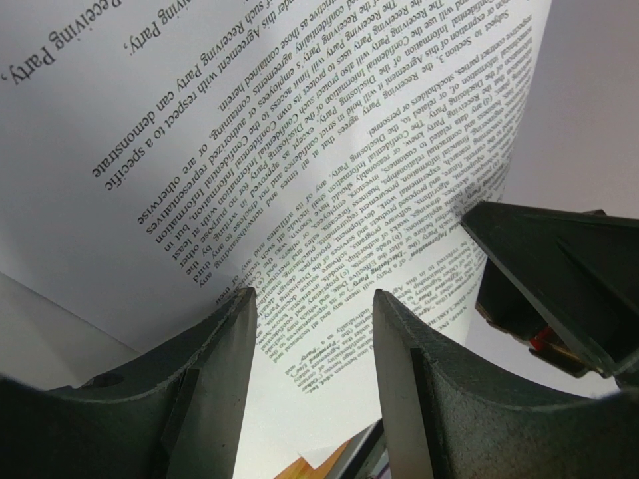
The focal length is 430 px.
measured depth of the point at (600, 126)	0.337 m.
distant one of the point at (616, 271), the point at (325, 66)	The point at (616, 271).
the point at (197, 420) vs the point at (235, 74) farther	The point at (235, 74).
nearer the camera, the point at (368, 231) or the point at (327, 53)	The point at (327, 53).
